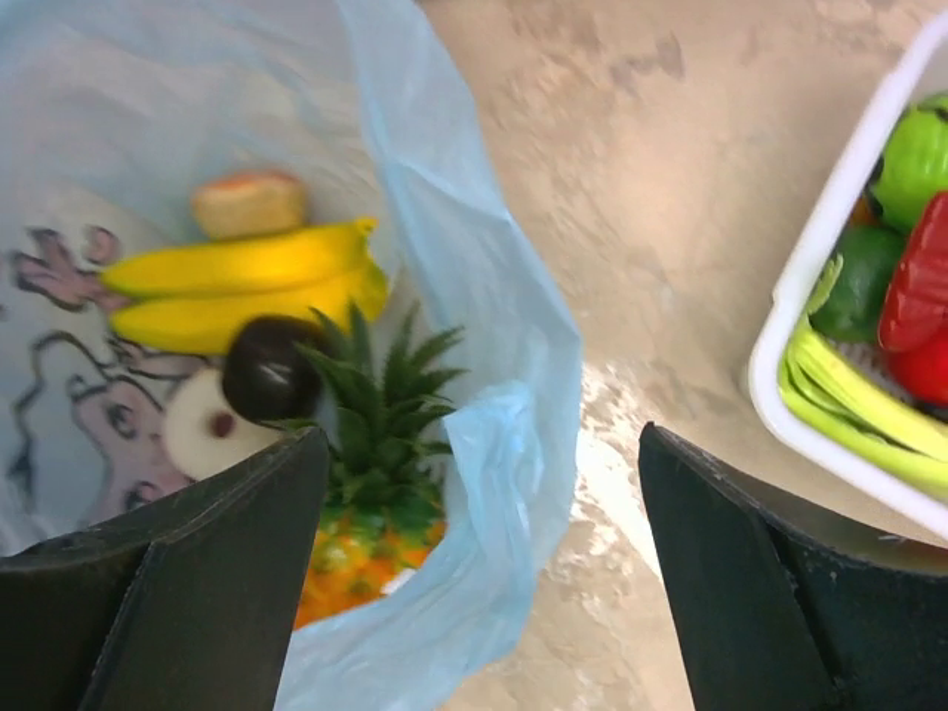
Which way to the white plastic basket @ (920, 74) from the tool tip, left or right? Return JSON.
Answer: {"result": "right"}
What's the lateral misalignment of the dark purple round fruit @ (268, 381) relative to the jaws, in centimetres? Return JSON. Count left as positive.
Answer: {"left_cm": 10.7}
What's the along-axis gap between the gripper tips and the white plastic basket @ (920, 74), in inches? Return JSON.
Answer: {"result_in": 9.1}
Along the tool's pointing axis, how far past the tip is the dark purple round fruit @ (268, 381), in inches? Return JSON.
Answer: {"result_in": 3.9}
